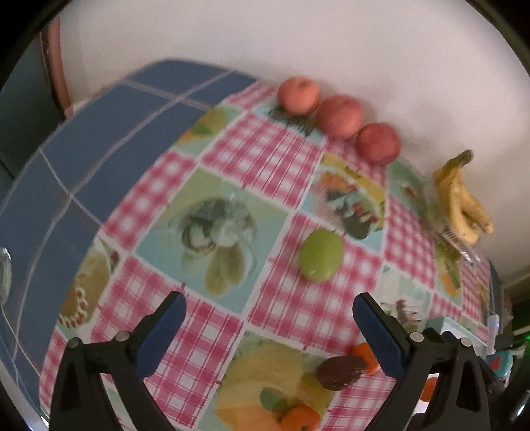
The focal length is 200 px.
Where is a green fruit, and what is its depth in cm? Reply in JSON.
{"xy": [320, 255], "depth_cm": 16.7}
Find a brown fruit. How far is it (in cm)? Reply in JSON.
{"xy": [341, 371], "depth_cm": 13.2}
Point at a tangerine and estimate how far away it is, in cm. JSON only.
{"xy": [363, 355], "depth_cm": 14.9}
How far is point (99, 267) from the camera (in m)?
0.142
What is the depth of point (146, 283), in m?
0.151
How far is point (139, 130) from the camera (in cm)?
21.1
